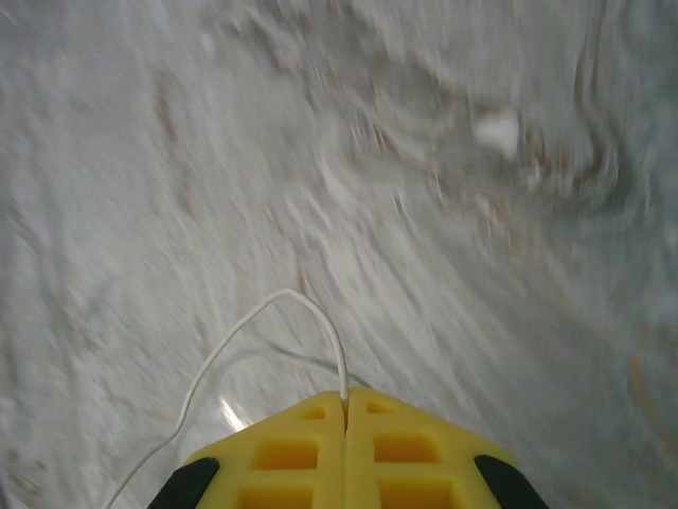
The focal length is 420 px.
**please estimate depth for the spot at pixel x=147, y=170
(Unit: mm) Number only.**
250

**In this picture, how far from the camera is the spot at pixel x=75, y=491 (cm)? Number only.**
19.4

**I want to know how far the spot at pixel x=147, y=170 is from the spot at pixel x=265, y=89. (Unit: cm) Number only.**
8.7

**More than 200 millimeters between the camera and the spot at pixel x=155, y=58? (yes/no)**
yes

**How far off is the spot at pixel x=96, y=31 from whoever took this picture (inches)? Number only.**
12.7

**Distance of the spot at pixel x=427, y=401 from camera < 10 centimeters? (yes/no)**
no

